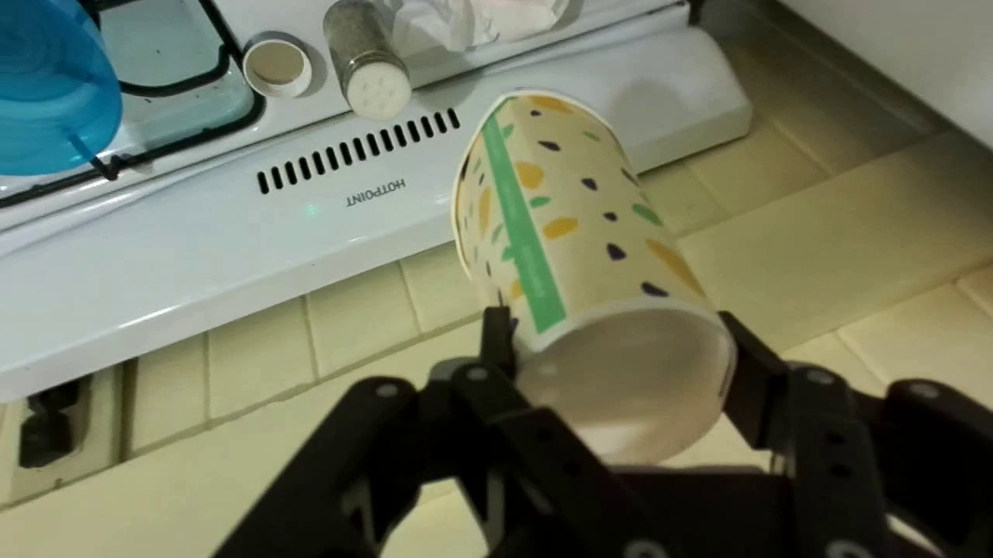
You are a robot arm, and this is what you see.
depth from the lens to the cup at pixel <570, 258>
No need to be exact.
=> About 14 centimetres.
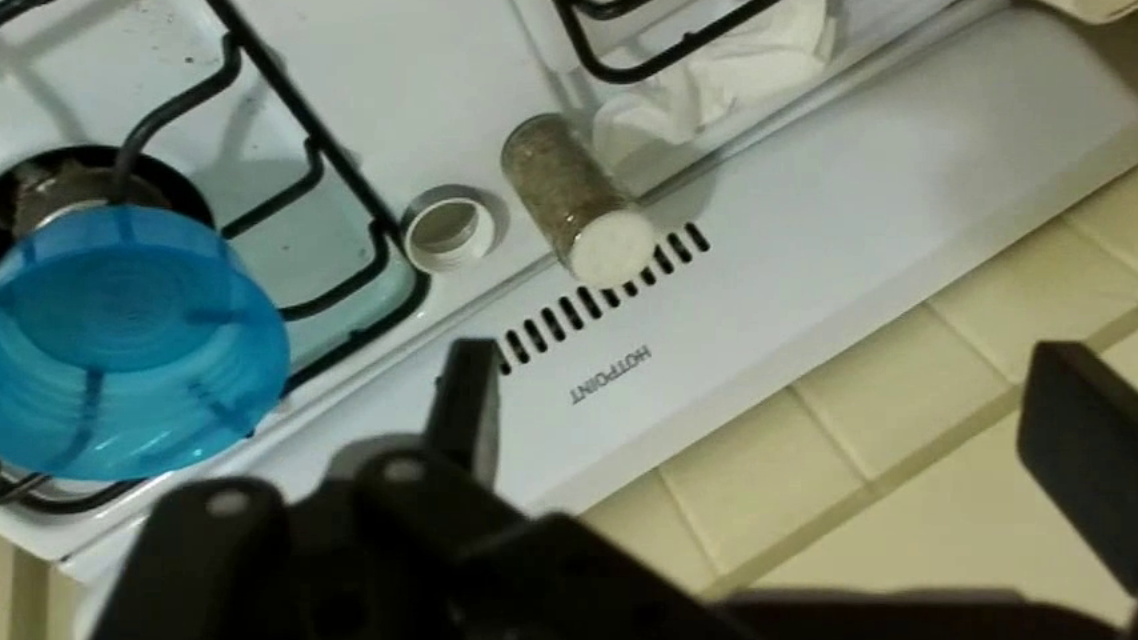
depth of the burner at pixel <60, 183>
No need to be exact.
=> About 43 centimetres.
